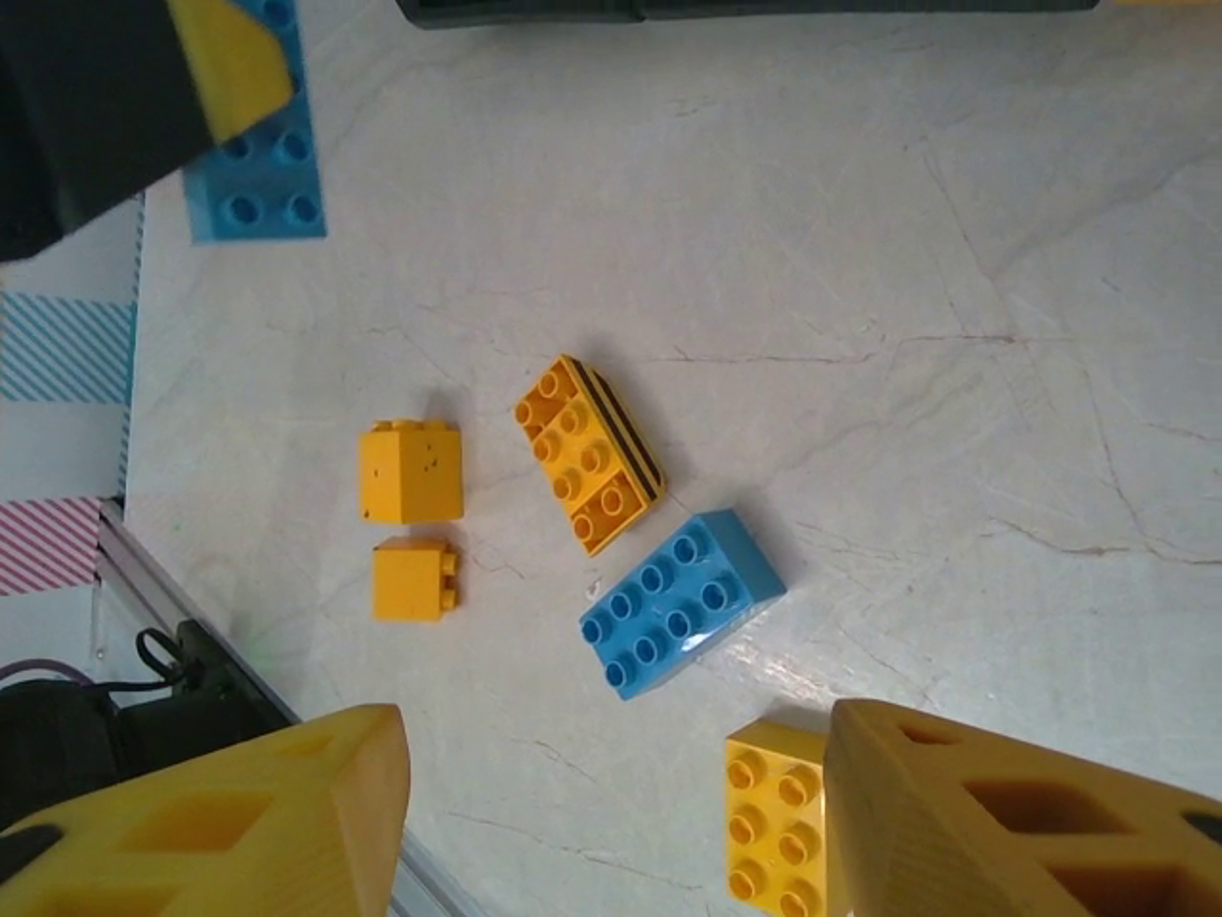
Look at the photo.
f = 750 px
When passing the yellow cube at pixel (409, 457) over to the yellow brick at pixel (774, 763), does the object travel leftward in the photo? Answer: no
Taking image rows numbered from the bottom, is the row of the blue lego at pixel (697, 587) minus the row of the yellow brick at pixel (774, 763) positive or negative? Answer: positive
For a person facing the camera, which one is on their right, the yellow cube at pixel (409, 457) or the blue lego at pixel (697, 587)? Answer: the yellow cube
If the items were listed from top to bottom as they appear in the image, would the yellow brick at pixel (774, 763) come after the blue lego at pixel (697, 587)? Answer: yes
